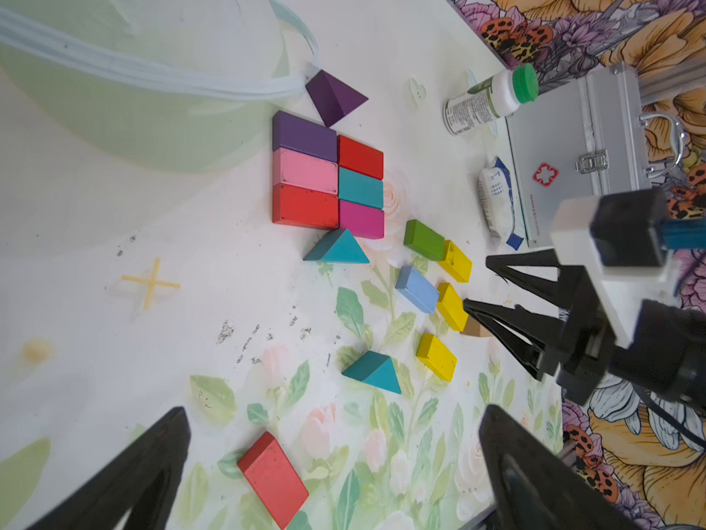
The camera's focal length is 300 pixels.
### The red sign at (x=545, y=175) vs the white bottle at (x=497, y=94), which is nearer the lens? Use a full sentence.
Measured from the camera, the closer of the red sign at (x=545, y=175) and the white bottle at (x=497, y=94) is the white bottle.

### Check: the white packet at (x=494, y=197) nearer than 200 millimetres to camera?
no

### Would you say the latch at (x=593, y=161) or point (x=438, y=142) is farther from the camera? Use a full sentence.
Comparing how far the latch at (x=593, y=161) and point (x=438, y=142) are from the camera, the farther is the latch at (x=593, y=161).

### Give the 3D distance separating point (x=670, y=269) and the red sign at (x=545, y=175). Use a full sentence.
A straight line from point (x=670, y=269) to the red sign at (x=545, y=175) would be 439 millimetres long.

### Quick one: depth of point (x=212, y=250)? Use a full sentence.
Point (x=212, y=250) sits 217 millimetres from the camera.

